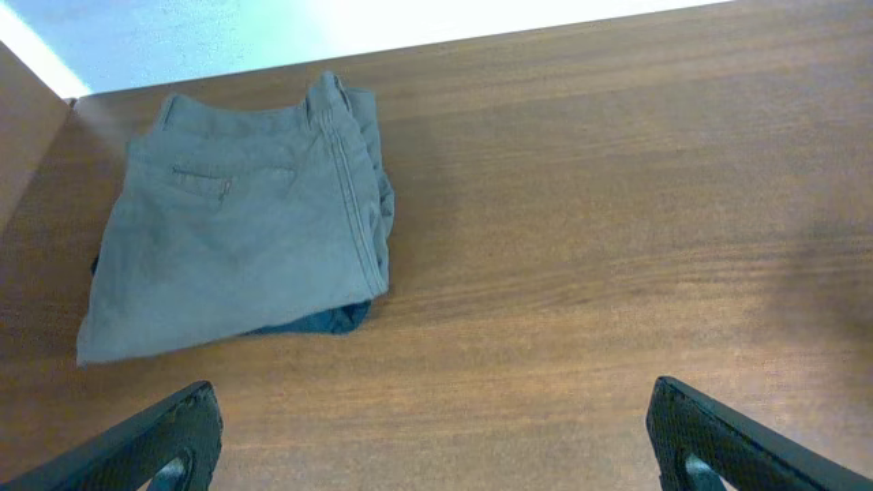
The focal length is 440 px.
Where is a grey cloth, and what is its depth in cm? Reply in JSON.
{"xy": [243, 247], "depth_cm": 36.3}
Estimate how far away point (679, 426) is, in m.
0.083
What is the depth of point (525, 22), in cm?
61.9
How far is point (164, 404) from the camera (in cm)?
8.0
